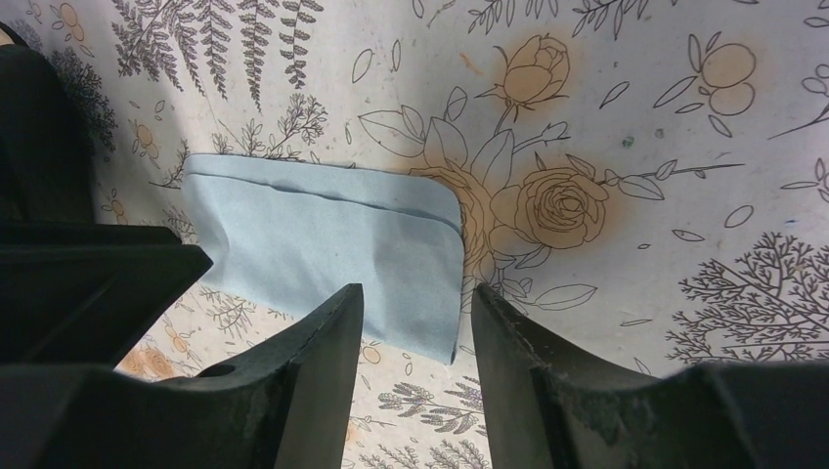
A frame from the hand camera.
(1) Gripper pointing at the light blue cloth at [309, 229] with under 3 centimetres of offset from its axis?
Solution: No.
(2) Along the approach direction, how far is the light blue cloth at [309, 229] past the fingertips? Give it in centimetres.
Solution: 3.5 centimetres.
